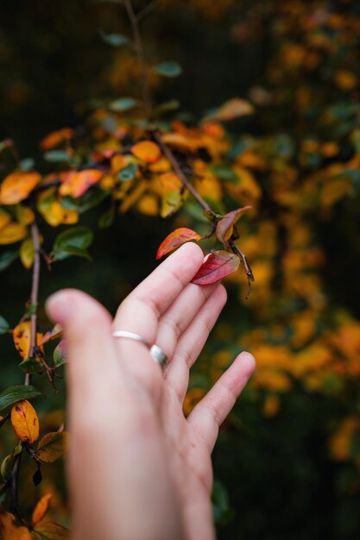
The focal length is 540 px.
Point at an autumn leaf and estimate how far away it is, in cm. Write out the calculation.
Position in the image: (216, 267)
Edge pixels: (192, 282), (236, 255)
Apparent span = √((236 - 192)² + (282 - 255)²) = 52 px
Actual span ≈ 3.8 cm
Depth = focal length × actual span / apparent span = 540 × 3.8 / 52 = 39.5 cm
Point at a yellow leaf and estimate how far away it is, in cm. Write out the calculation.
Position in the image: (25, 422)
Edge pixels: (20, 401), (30, 443)
Apparent span = √((30 - 20)² + (443 - 401)²) = 43 px
Actual span ≈ 2.9 cm
Depth = focal length × actual span / apparent span = 540 × 2.9 / 43 = 36.4 cm
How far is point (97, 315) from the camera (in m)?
0.329
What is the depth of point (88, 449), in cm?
30.9
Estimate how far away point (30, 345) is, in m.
0.389
